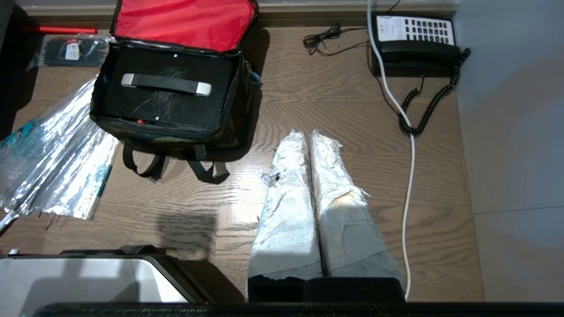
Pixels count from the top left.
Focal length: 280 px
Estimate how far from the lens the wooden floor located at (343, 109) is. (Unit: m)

Around 0.747 m.

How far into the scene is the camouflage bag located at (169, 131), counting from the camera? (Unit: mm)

About 581 mm from the camera.

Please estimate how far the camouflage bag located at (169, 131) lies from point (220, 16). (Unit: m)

About 0.308 m, straight-line.

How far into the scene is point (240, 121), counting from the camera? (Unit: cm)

Looks like 66.5 cm.

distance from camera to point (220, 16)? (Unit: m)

Looks like 0.668 m.

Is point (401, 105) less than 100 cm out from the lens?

yes

